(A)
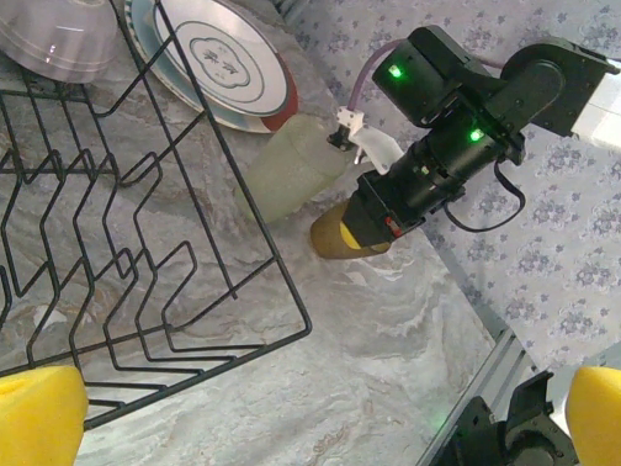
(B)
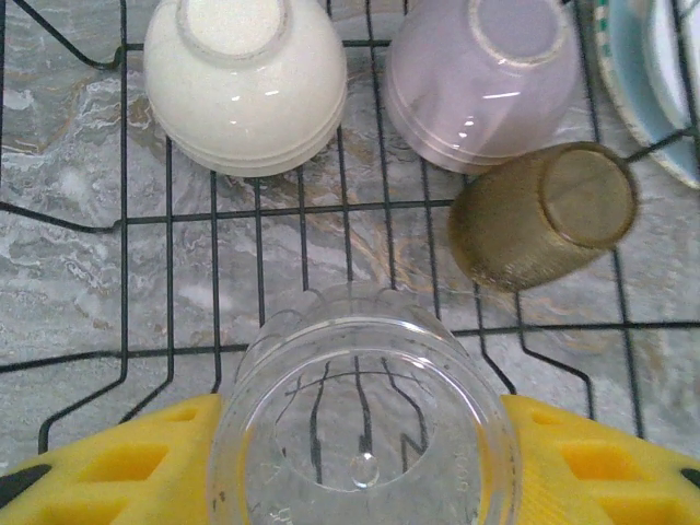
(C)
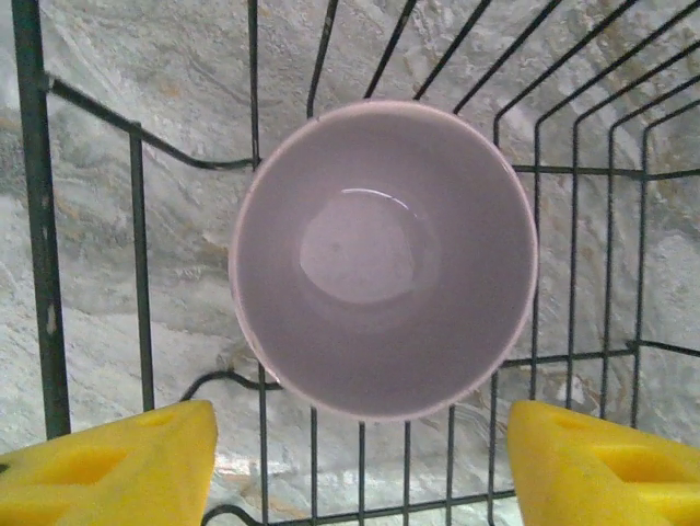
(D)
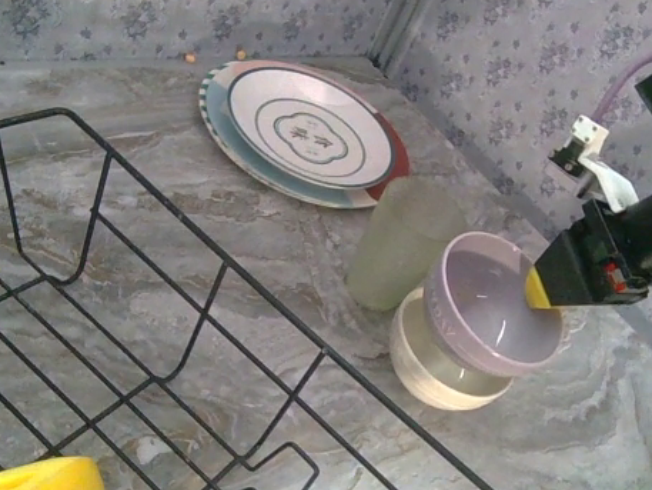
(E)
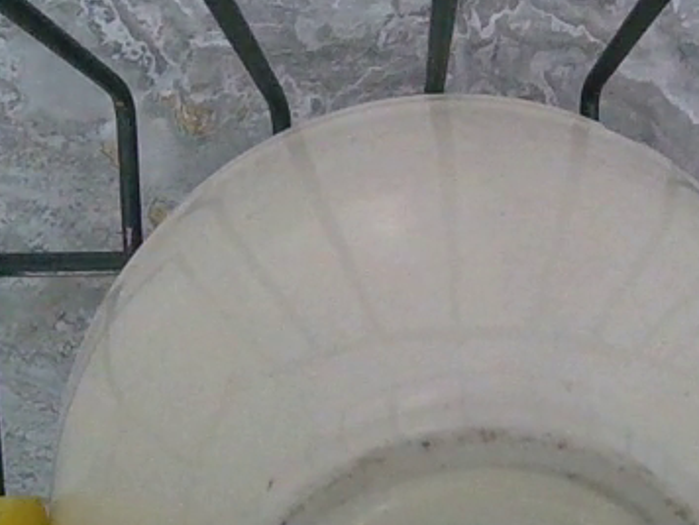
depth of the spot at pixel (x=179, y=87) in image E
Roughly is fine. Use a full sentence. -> The depth of the spot at pixel (x=179, y=87) in image E is 15 centimeters.
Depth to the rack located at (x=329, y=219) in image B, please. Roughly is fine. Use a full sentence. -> Looking through the camera, the rack located at (x=329, y=219) in image B is about 28 centimeters away.
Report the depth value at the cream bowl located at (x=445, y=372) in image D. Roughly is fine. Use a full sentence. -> The distance between the lens and the cream bowl located at (x=445, y=372) in image D is 43 centimeters.
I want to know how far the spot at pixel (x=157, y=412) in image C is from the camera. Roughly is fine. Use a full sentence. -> The spot at pixel (x=157, y=412) in image C sits 8 centimeters from the camera.
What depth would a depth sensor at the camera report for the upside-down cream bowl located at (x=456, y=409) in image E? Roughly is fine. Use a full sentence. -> The upside-down cream bowl located at (x=456, y=409) in image E appears at a camera distance of 7 centimeters.
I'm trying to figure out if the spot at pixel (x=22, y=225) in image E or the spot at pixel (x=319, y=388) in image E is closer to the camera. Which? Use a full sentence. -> Between the spot at pixel (x=22, y=225) in image E and the spot at pixel (x=319, y=388) in image E, the one more in the foreground is the spot at pixel (x=319, y=388) in image E.
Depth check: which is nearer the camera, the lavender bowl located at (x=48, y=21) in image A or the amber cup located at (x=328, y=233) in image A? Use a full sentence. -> Between the lavender bowl located at (x=48, y=21) in image A and the amber cup located at (x=328, y=233) in image A, the one that comes first in depth is the lavender bowl.
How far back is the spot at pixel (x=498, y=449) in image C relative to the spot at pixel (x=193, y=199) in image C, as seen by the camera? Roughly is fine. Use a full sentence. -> From the camera, the spot at pixel (x=498, y=449) in image C is more distant than the spot at pixel (x=193, y=199) in image C by 6 centimeters.
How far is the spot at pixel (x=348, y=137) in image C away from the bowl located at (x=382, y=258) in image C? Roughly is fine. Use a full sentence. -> From the spot at pixel (x=348, y=137) in image C to the bowl located at (x=382, y=258) in image C it is 9 centimeters.
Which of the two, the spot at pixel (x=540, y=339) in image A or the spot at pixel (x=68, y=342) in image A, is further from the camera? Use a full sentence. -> Of the spot at pixel (x=540, y=339) in image A and the spot at pixel (x=68, y=342) in image A, the camera is farther from the spot at pixel (x=540, y=339) in image A.
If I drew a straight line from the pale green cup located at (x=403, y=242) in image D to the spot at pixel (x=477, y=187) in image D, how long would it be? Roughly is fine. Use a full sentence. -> The distance separating the pale green cup located at (x=403, y=242) in image D and the spot at pixel (x=477, y=187) in image D is roughly 34 centimeters.
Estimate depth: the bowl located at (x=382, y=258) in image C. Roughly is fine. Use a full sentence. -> The camera sees the bowl located at (x=382, y=258) in image C at a depth of 24 centimeters.
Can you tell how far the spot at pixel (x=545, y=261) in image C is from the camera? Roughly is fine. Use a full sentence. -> The picture puts the spot at pixel (x=545, y=261) in image C at a depth of 27 centimeters.
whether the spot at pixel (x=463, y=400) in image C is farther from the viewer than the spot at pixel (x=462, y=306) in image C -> yes
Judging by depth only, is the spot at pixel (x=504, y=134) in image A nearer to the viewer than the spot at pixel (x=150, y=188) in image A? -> yes
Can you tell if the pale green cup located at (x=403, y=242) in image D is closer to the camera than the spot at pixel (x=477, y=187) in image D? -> yes
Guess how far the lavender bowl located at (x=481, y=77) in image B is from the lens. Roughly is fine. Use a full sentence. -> The picture puts the lavender bowl located at (x=481, y=77) in image B at a depth of 21 centimeters.
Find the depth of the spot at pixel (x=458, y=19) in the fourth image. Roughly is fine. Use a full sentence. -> Along the camera's viewing axis, the spot at pixel (x=458, y=19) in the fourth image is 86 centimeters out.
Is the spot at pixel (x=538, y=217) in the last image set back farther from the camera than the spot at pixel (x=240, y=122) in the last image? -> no
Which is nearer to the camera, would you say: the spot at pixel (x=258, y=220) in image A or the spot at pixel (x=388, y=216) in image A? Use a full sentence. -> Checking the spot at pixel (x=258, y=220) in image A against the spot at pixel (x=388, y=216) in image A, the one with less depth is the spot at pixel (x=258, y=220) in image A.
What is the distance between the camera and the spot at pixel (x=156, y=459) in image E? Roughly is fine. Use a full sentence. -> The estimated depth of the spot at pixel (x=156, y=459) in image E from the camera is 8 centimeters.
